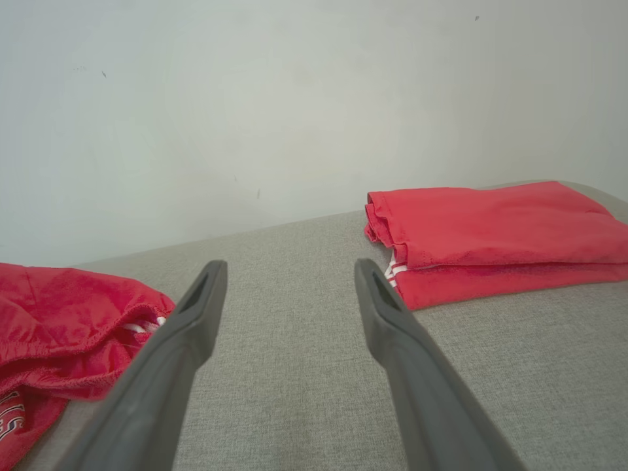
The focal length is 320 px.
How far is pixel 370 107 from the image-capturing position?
1.629 feet

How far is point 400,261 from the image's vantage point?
0.26 meters

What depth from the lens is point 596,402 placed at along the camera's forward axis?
0.17 meters

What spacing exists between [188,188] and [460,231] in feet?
1.46

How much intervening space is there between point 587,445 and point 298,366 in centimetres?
15.5

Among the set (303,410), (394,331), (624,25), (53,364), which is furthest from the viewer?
(624,25)

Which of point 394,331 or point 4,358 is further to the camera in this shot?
point 4,358

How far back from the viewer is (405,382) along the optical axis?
71 millimetres

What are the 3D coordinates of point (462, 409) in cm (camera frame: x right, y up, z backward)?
(2.8, -3.3, -6.1)

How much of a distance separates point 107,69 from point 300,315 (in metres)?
0.48

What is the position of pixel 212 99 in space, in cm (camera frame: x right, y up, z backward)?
(-15.6, 20.9, -48.4)

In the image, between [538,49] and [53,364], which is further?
[538,49]

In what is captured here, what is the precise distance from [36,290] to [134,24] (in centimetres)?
39.2

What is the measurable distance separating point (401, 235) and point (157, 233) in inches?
18.89

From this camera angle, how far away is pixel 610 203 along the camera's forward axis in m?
0.35

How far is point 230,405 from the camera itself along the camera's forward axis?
0.648ft

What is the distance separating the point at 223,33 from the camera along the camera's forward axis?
17.49 inches

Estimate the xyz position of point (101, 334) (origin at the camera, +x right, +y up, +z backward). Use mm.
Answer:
(-160, -75, -233)

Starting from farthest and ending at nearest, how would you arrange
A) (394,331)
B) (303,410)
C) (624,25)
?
(624,25)
(303,410)
(394,331)

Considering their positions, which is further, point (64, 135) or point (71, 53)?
point (64, 135)

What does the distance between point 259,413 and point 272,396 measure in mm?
12

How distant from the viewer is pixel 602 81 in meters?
0.48

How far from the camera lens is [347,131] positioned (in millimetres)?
512
